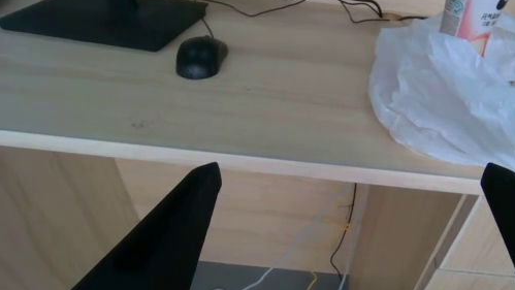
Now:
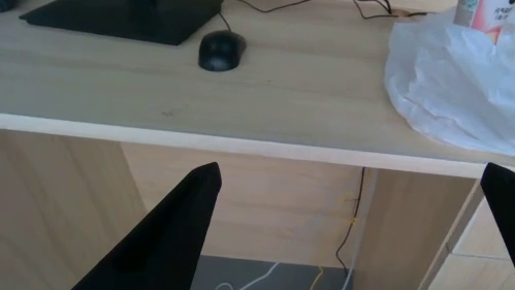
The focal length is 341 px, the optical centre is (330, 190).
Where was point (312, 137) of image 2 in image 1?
[289, 151]
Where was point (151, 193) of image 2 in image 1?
[143, 198]
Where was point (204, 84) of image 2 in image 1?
[181, 93]
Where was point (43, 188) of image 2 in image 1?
[27, 196]
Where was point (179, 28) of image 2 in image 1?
[158, 33]
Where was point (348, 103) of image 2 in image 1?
[330, 113]
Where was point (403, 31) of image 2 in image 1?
[389, 37]
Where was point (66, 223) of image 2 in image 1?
[52, 231]
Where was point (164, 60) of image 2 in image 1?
[141, 68]
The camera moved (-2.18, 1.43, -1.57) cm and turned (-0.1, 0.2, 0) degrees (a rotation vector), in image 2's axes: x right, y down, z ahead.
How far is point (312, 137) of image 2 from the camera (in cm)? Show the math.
In image 1: (289, 151)
Lens distortion: small
With the camera's turn undone = (289, 151) rotated by (0.1, -0.2, 0) degrees = (288, 150)
Disparity in x = 288 − 312 = -24 px
Pixels from centre = 288 − 330 = -42 px
Depth = (focal length × move right − pixels from centre × move ahead) ÷ disparity = (341 × (-2.18) − (-42) × (-1.57)) ÷ (-24) = (-743.38 − 65.94) ÷ (-24) = -809.32 ÷ (-24) = 33.7 cm
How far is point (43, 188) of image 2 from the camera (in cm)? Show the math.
In image 1: (27, 196)
Lens distortion: small
With the camera's turn undone = (27, 196) rotated by (0.1, -0.2, 0) degrees = (25, 195)
Disparity in x = 25 − 43 = -18 px
Pixels from centre = 25 − 330 = -305 px
Depth = (focal length × move right − pixels from centre × move ahead) ÷ disparity = (341 × (-2.18) − (-305) × (-1.57)) ÷ (-18) = (-743.38 − 478.85) ÷ (-18) = -1222.23 ÷ (-18) = 67.9 cm
